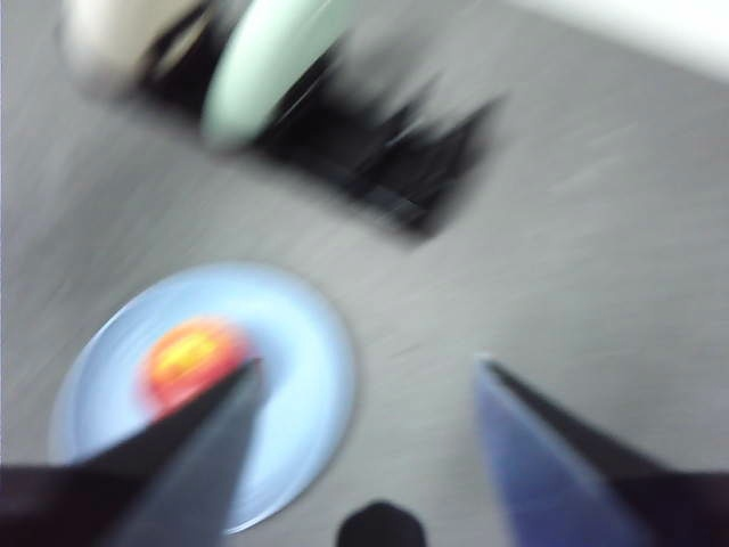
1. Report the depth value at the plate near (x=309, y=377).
404 mm.
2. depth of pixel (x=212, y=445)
92 mm.
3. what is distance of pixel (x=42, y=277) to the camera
436 mm.
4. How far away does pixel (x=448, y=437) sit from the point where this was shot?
390 mm.
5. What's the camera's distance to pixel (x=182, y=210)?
477 mm.
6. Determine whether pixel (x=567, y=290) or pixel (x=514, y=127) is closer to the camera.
Pixel (x=567, y=290).
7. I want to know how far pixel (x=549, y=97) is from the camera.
576 mm.
